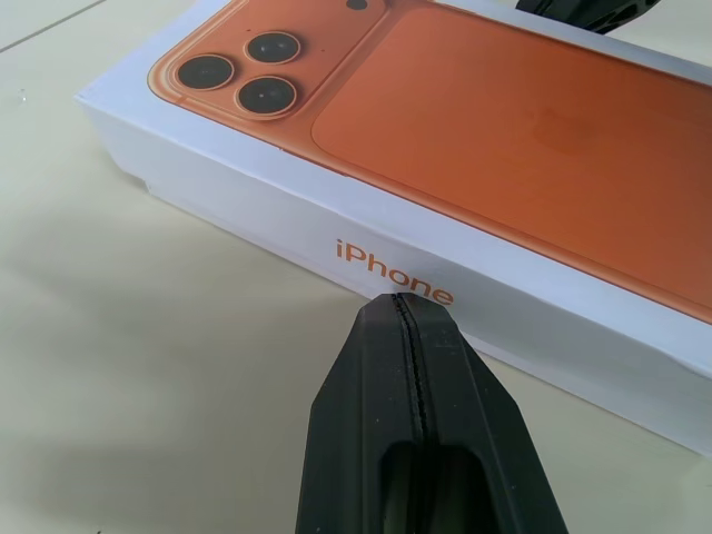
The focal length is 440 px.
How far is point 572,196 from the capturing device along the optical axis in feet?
0.303

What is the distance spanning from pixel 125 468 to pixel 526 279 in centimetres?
9.3

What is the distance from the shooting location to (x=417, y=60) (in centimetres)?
11.3

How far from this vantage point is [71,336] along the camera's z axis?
11.0 cm

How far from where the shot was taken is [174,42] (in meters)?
0.116

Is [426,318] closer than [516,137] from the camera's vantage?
Yes

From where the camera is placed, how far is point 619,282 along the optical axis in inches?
3.23

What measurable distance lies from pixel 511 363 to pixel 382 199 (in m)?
0.050

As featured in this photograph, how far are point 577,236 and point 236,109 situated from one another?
0.263 ft

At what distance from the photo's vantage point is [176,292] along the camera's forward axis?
0.384 feet

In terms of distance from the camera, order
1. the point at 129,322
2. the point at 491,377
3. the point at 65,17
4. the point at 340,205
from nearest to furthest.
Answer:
the point at 491,377
the point at 340,205
the point at 129,322
the point at 65,17

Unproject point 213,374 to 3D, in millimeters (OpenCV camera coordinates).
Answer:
(-35, 26, 106)

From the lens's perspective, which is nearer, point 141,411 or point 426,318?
point 426,318

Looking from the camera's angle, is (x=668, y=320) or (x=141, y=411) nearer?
(x=668, y=320)

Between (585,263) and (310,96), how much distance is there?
0.072 metres

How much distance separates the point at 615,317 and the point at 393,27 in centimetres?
9.4

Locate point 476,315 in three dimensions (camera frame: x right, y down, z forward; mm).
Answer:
(26, 10, 94)

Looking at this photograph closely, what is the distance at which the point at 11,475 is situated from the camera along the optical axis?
0.304 feet

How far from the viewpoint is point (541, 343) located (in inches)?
3.59

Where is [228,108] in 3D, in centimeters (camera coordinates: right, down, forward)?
(-3.0, -3.8, 10.3)

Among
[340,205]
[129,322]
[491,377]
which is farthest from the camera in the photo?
[129,322]

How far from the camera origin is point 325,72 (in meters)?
0.110

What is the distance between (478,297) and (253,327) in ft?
0.186
